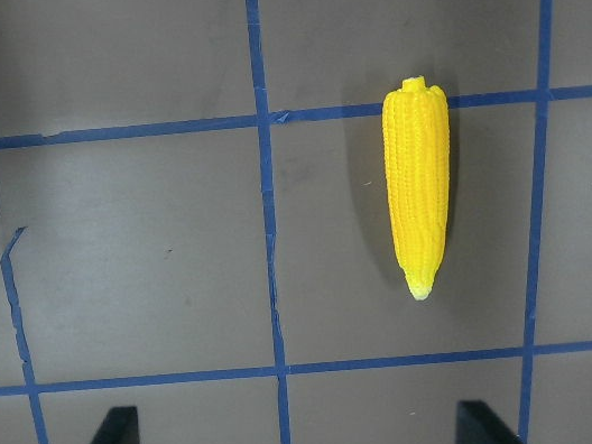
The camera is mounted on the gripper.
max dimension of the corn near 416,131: 18.6 centimeters
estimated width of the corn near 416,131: 4.6 centimeters
